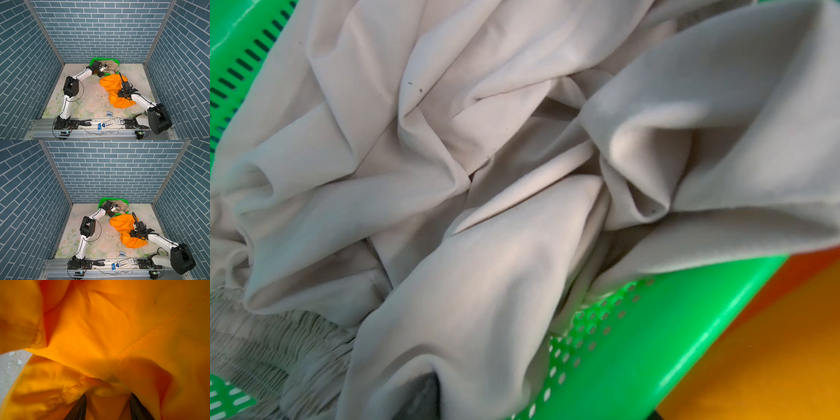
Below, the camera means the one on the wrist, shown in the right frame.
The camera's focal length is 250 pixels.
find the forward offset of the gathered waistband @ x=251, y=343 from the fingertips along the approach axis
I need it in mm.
The gathered waistband @ x=251, y=343: 76 mm.
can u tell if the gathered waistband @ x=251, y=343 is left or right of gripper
My answer: left.
